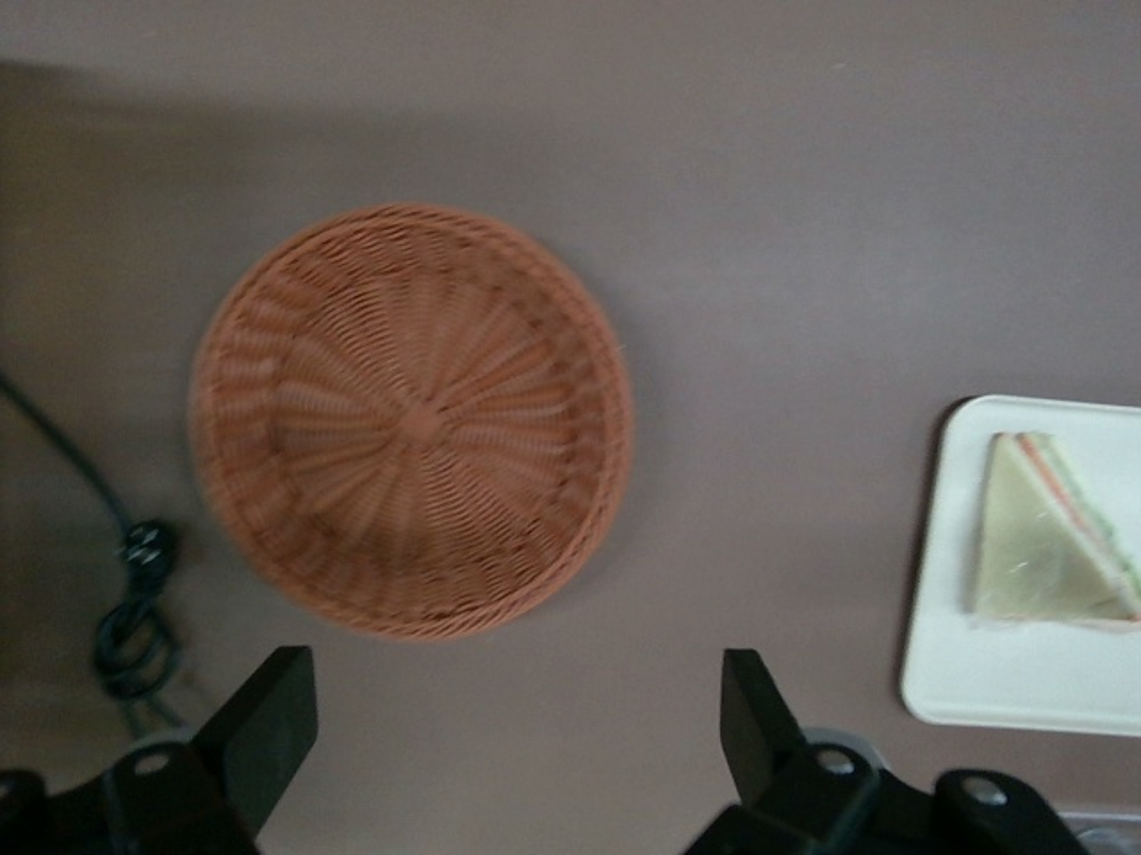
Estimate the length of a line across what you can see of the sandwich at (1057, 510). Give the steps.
Actual size ≈ 13.9 cm
Endpoints: (1055, 620), (1059, 449)
Apparent size = √((1059 − 1055)² + (620 − 449)²) = 171 px
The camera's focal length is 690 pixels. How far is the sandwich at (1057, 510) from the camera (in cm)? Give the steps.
Distance = focal length × actual size ÷ apparent size = 690 × 13.9 ÷ 171 = 56.1 cm
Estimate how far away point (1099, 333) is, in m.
0.519
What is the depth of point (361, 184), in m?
0.490
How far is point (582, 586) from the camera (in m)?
0.538
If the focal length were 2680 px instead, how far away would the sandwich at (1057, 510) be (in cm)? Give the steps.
Distance = focal length × actual size ÷ apparent size = 2680 × 13.9 ÷ 171 = 217.8 cm
